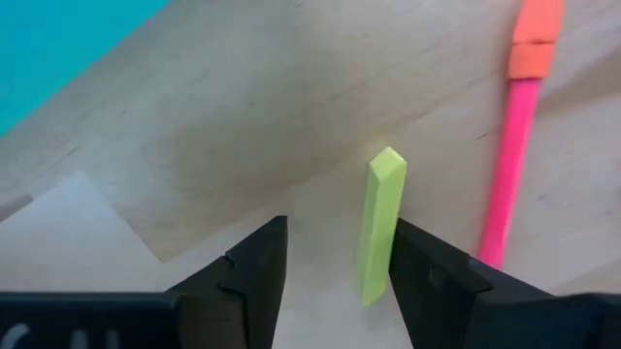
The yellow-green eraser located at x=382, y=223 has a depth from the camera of 0.100 m.
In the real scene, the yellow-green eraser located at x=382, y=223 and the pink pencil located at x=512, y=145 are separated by 0.051 m, point to point.
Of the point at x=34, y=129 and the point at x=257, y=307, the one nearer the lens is the point at x=257, y=307.
